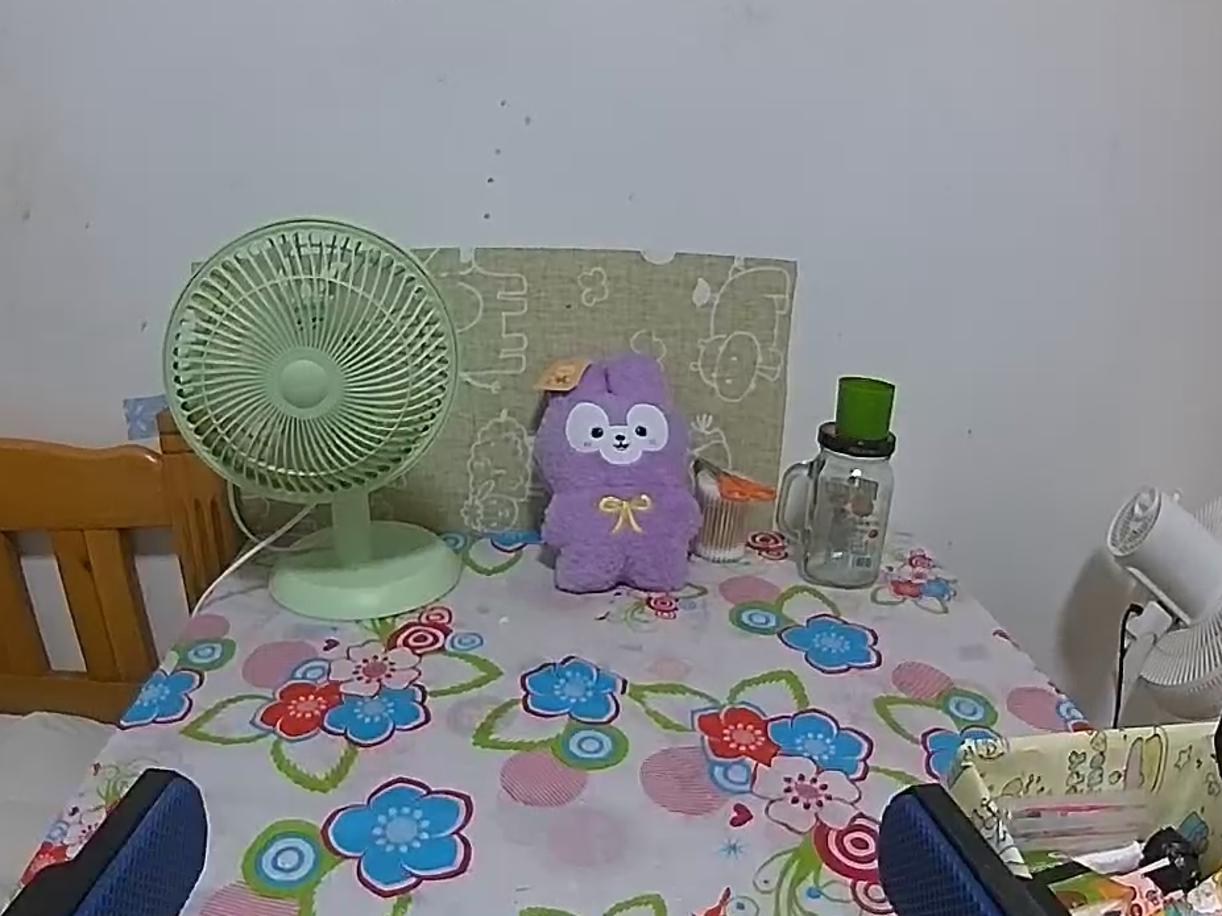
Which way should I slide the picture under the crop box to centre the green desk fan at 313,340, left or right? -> Right
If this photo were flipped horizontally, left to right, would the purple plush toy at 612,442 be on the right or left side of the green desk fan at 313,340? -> Left
